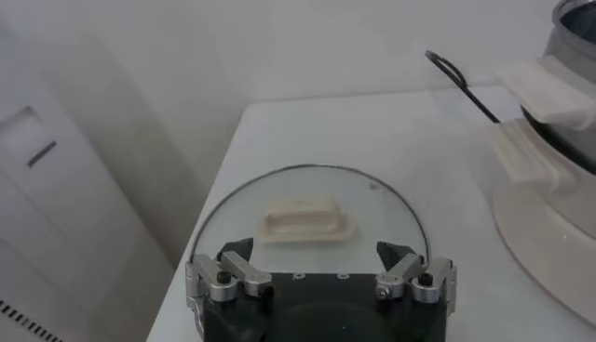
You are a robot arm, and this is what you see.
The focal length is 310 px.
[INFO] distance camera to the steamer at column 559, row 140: 23 centimeters
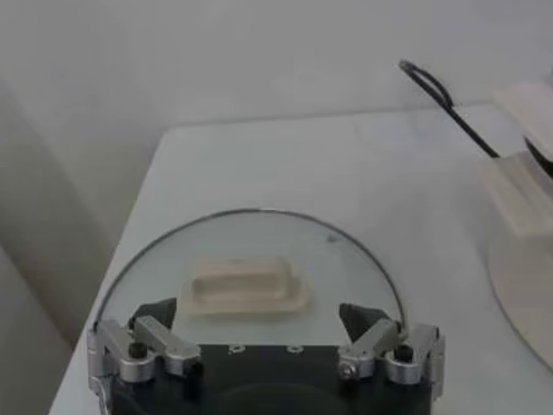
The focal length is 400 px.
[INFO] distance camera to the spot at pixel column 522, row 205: 27 centimeters
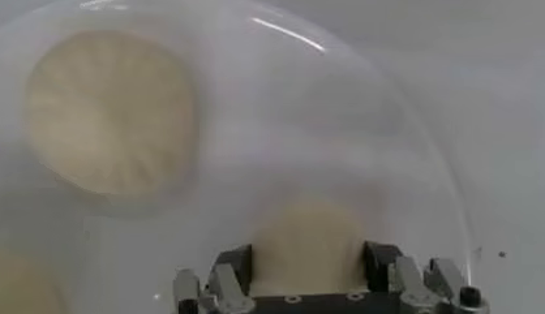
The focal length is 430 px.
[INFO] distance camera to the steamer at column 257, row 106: 24 centimeters
